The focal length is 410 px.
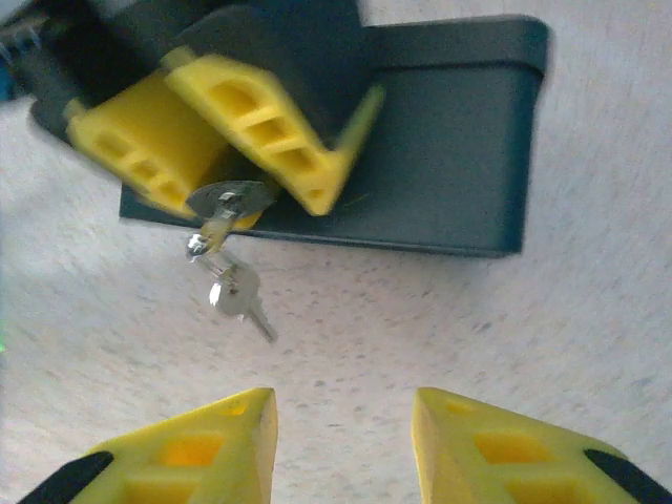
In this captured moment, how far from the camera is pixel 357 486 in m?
0.214

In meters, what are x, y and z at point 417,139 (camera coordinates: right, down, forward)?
(0.026, -0.038, 0.134)

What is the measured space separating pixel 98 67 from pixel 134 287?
0.222 metres

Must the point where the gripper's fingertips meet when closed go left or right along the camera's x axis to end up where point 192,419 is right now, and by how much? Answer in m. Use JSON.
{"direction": "left", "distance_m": 0.028}

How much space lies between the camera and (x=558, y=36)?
36.6 cm

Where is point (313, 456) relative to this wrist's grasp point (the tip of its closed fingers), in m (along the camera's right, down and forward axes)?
(-0.015, 0.074, 0.130)

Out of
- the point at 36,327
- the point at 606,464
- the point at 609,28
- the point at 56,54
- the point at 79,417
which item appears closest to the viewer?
the point at 606,464

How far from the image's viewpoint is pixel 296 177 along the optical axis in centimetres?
11.2

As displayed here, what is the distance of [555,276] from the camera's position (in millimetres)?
257

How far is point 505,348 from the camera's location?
240 mm

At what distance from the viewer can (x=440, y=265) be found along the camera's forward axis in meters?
0.270

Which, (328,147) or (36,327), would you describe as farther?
(36,327)

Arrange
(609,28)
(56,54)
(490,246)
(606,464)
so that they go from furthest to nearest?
(609,28)
(490,246)
(56,54)
(606,464)

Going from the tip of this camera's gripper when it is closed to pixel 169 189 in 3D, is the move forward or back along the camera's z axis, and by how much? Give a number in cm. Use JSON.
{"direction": "forward", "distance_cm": 3.3}

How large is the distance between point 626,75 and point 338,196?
1.089ft

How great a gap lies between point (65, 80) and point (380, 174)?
89 millimetres

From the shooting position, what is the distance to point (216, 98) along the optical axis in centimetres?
8.9

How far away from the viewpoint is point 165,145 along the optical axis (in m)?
0.113

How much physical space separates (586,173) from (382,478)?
0.246m

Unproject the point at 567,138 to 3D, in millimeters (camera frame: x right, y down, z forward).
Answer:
(174, -90, 309)

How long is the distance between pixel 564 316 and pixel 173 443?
239mm

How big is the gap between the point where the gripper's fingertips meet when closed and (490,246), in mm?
67

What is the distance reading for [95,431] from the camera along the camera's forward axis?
243 mm

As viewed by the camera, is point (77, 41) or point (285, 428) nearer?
point (77, 41)

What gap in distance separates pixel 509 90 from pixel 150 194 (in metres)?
0.117

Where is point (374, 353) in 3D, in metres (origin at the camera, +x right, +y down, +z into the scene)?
(0.022, 0.058, 0.247)

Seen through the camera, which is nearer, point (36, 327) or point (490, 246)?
point (490, 246)
